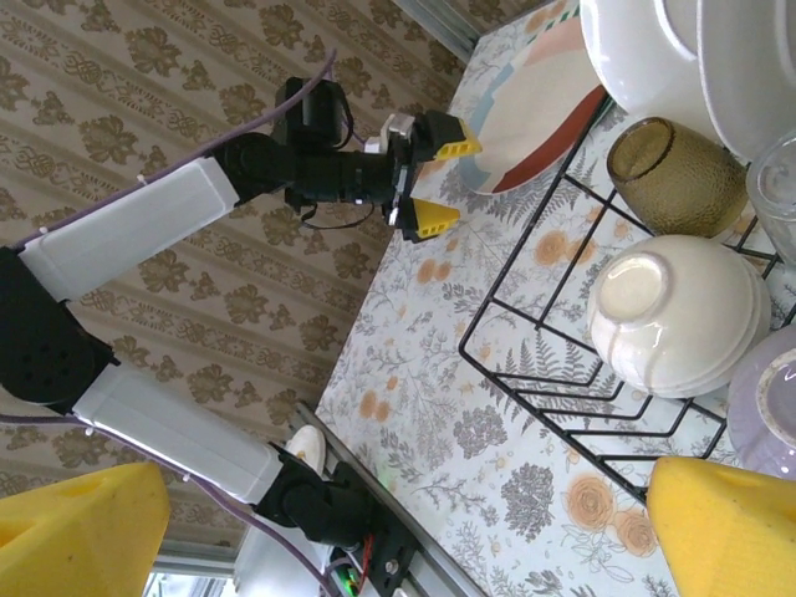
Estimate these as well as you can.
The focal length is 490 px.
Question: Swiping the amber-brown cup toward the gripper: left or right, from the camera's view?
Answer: Left

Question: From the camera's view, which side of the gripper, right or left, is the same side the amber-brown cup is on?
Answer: Right

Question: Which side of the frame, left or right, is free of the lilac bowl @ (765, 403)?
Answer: Left

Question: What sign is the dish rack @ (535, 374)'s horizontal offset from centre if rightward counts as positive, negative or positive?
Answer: Positive

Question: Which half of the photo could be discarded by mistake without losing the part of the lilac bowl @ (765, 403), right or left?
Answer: Left

